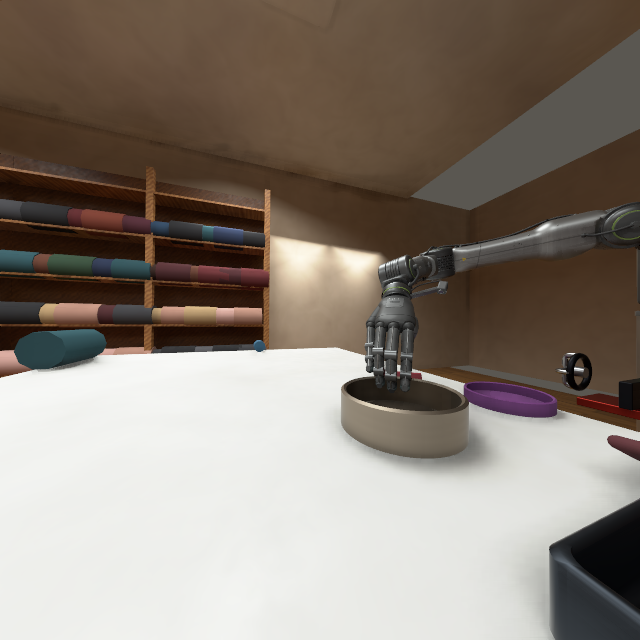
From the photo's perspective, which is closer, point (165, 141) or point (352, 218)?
point (165, 141)

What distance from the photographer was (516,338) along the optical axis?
3.95 meters

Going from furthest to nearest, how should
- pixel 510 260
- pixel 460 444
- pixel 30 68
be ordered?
pixel 30 68, pixel 510 260, pixel 460 444

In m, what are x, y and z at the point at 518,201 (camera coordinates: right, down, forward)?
(3.435, -2.050, 3.938)

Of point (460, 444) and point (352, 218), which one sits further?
point (352, 218)

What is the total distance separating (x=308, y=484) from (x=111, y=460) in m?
0.22

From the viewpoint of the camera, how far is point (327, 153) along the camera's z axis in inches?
122.92

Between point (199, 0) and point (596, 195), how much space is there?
4.86 meters

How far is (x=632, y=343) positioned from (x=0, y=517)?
483.1 cm

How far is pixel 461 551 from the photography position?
156 millimetres

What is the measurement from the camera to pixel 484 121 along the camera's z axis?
260.6 cm

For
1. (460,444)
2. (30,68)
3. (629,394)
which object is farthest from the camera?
(30,68)

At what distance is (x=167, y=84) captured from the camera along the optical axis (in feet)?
7.30

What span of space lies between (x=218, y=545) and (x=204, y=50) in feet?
10.40

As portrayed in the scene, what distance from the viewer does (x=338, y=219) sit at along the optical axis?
3.78 meters

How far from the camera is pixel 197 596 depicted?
0.13 m

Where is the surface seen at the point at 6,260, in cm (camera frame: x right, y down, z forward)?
(-295.0, -56.0, 214.2)

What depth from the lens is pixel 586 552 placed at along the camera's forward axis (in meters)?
0.11

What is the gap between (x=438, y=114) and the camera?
99.33 inches

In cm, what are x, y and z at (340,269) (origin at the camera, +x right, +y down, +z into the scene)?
(34.1, -84.1, 379.0)

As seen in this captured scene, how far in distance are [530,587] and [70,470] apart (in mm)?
397

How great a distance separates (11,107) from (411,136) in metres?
4.51

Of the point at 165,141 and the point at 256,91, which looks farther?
the point at 165,141
